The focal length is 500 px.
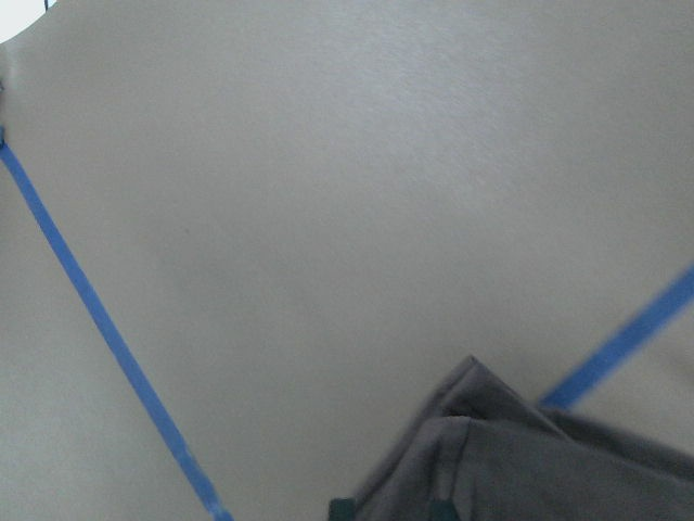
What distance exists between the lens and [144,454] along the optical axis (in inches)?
10.57

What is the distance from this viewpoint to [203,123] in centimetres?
29.7

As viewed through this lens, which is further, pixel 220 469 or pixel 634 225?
pixel 220 469

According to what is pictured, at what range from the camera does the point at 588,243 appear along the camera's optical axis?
0.712 ft

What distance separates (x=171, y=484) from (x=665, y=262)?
10.09 inches

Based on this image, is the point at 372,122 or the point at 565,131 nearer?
the point at 565,131

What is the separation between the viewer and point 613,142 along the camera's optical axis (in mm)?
223

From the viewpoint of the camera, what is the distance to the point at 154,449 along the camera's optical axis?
26.7 cm

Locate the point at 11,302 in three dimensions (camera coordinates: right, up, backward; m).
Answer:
(-0.216, -0.028, -0.320)

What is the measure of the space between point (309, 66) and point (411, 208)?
104mm

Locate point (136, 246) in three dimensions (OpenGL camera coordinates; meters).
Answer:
(-0.125, 0.007, -0.296)

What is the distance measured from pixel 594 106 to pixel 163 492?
0.285 meters

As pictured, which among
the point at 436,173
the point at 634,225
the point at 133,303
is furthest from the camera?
the point at 133,303

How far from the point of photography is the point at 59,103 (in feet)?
1.110

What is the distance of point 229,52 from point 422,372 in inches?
8.52

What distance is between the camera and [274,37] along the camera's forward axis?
0.291 m

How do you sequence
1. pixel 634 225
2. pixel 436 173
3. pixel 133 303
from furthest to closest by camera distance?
pixel 133 303
pixel 436 173
pixel 634 225

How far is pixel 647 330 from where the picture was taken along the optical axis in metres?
0.205

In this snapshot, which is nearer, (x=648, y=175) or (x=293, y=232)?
(x=648, y=175)

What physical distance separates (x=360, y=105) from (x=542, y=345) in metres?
0.149

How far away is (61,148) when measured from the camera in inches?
13.00

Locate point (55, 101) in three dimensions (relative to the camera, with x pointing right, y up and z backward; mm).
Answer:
(-199, 107, -340)

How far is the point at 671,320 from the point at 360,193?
147 mm
